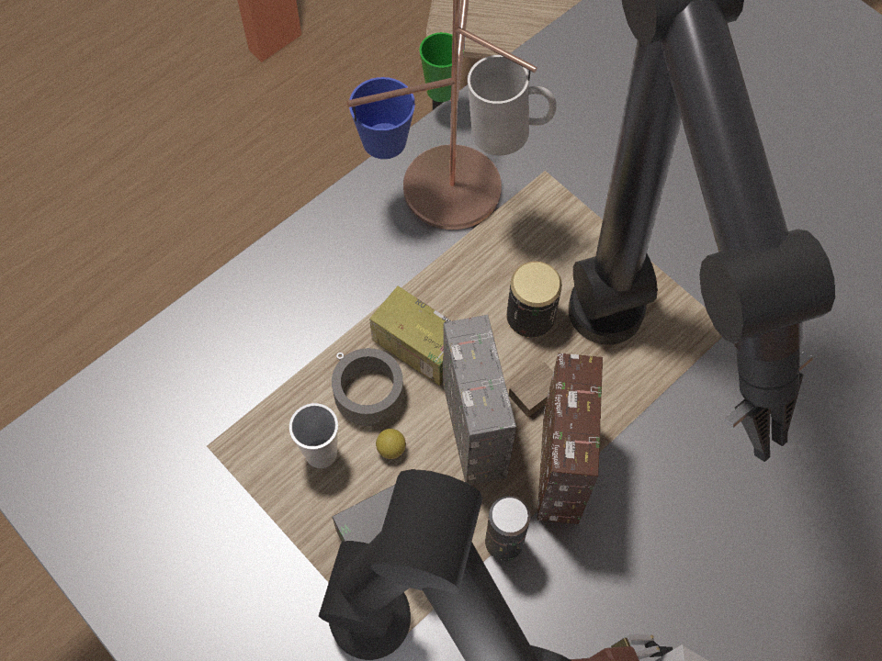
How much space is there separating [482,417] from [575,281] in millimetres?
327

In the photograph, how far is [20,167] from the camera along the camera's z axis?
269.1 centimetres

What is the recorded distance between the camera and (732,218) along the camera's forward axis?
3.416 ft

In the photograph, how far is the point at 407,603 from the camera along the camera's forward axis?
145.2 cm

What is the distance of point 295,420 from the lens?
1493mm

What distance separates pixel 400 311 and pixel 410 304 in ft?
0.06

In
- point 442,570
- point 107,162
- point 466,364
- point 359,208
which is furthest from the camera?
point 107,162

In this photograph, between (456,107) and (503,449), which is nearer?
(503,449)

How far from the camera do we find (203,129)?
8.999ft

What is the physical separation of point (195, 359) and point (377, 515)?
15.40 inches

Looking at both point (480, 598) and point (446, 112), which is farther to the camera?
point (446, 112)

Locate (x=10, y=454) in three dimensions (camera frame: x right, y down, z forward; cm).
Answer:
(-61.6, 17.8, 157.6)

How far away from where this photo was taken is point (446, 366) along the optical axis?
1.52 m

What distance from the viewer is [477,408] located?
1.39 metres

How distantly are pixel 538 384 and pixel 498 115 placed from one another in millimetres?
399

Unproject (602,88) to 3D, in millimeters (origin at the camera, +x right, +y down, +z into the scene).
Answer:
(273, -411, 1867)

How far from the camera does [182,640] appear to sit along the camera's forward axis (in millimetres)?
1464
